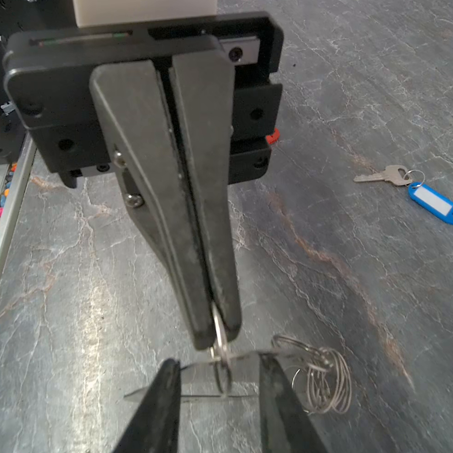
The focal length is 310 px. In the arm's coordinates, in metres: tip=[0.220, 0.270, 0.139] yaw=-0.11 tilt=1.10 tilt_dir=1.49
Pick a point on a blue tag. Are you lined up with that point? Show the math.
Blue tag: at (435, 203)
Going straight down, the gripper lands at: (224, 410)
Gap right in the picture: about 0.188 m
Gap up in the picture: about 0.143 m
Picture right, in the arm's axes = (cos(yaw), sin(yaw)) = (cos(-0.11), sin(-0.11)) = (0.994, -0.110)
Picture up, in the arm's axes = (-sin(yaw), cos(yaw)) = (0.110, 0.994)
Move = gap right * picture right + gap up * picture up = 0.188 * (0.994, -0.110) + 0.143 * (0.110, 0.994) = (0.203, 0.121) m
Target = tip + move = (0.220, 0.270) + (0.203, 0.121) = (0.423, 0.391) m
Length of the move = sqrt(0.203^2 + 0.121^2) = 0.236 m
Lined up (within 0.02 m)? 0.236 >= 0.02, so no
